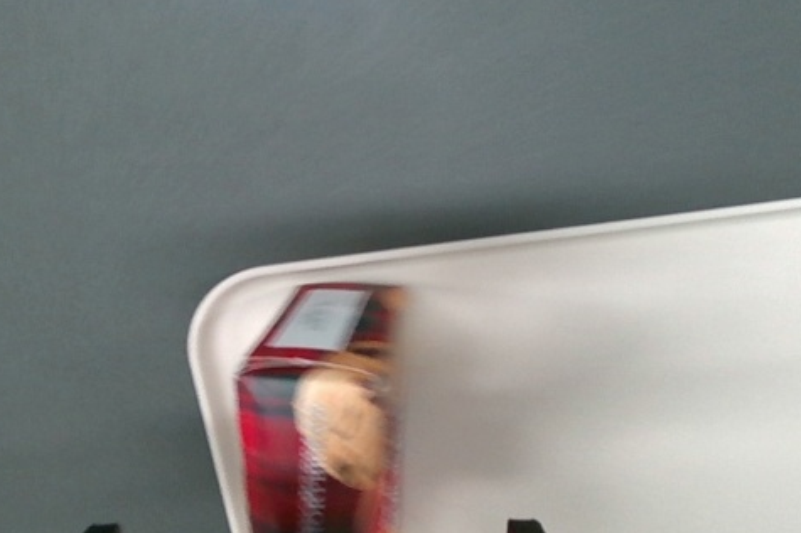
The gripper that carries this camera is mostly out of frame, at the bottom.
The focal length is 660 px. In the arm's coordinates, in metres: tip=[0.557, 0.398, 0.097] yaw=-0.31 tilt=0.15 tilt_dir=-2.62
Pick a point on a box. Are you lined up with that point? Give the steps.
Box: at (321, 459)
Spot straight below the gripper: (310, 525)
Gap right in the picture ≈ 0.009 m
Gap up in the picture ≈ 0.035 m
Picture right, in the arm's axes = (cos(yaw), sin(yaw)) = (cos(-0.31), sin(-0.31)) = (0.952, -0.305)
Picture up, in the arm's axes = (-sin(yaw), cos(yaw)) = (0.305, 0.952)
Move = gap right · picture right + gap up · picture up = 0.009 · (0.952, -0.305) + 0.035 · (0.305, 0.952) = (0.019, 0.031) m
Target = tip + move = (0.557, 0.398) + (0.019, 0.031) = (0.576, 0.429) m
Distance to move = √(0.019² + 0.031²) = 0.036 m
Lined up (within 0.02 m)? 0.036 ≥ 0.02, so no
